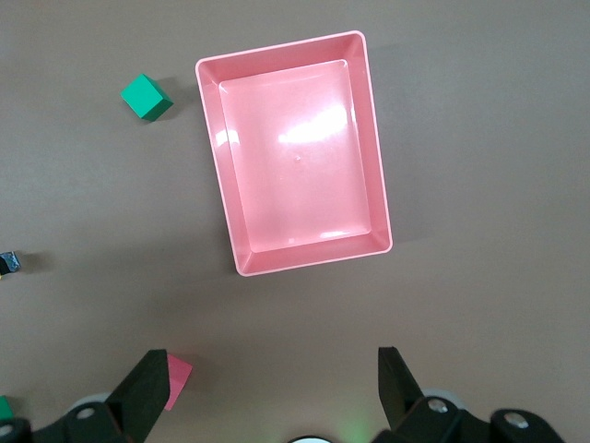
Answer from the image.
| sensor-to-surface at (471, 55) distance | 23 inches |
| nearer of the surface at (418, 422) and the surface at (69, 75) | The surface at (418, 422) |
| distance the surface at (418, 422) to the surface at (69, 75) | 28 inches |
| the surface at (300, 15) distance from lens | 23 inches |
| the surface at (300, 15)–the surface at (572, 215) distance | 23 inches |
